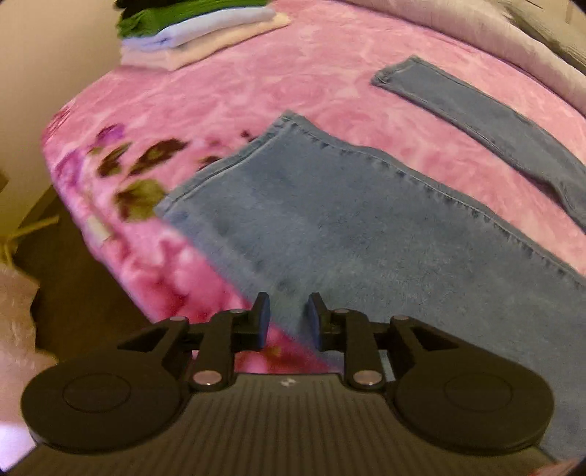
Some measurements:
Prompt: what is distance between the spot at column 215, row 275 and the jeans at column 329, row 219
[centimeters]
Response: 9.1 centimeters.

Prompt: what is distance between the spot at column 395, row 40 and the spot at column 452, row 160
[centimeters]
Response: 38.1 centimeters.

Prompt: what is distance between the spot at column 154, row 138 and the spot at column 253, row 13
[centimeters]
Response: 35.7 centimeters.

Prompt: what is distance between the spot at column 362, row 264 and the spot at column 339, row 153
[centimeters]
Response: 10.7 centimeters.

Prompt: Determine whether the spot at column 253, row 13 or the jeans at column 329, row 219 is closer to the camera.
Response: The jeans at column 329, row 219.

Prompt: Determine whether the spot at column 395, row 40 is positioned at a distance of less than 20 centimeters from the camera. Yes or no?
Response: No.

